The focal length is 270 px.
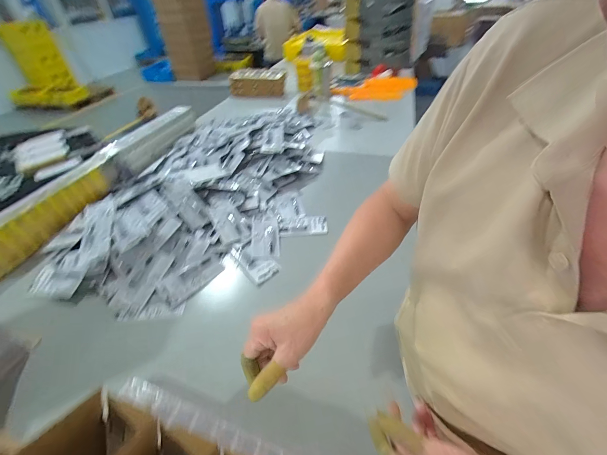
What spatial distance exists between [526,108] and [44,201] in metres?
1.084

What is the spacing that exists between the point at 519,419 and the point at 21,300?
97.1 centimetres

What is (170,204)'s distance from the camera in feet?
2.485

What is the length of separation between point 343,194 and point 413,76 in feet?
3.670

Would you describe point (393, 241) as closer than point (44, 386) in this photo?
Yes

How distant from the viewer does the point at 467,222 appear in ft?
0.775

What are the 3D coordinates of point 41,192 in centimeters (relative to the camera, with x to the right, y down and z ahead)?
(-79.0, -10.6, 82.2)

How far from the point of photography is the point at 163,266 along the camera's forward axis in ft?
2.251

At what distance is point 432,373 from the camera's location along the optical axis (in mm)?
351

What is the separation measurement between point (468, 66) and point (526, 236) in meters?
0.147

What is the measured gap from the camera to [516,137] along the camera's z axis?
0.199 meters

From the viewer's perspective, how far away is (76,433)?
1.071 ft

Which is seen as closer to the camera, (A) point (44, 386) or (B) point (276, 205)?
(A) point (44, 386)

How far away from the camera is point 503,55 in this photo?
20.2 centimetres

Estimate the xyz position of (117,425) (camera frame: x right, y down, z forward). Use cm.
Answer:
(-25.3, 26.9, 37.0)

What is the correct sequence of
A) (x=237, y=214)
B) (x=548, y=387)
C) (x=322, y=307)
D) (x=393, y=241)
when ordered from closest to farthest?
(x=548, y=387), (x=322, y=307), (x=393, y=241), (x=237, y=214)

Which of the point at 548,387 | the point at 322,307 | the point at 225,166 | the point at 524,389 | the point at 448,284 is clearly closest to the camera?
the point at 548,387

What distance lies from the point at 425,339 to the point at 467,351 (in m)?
0.076

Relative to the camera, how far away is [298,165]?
3.288ft

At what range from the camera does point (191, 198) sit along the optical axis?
0.801 meters

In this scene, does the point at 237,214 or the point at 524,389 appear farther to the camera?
the point at 237,214

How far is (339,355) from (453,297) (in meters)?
0.354

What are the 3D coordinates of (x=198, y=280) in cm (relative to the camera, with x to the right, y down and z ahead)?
(-26.2, 13.1, 68.0)
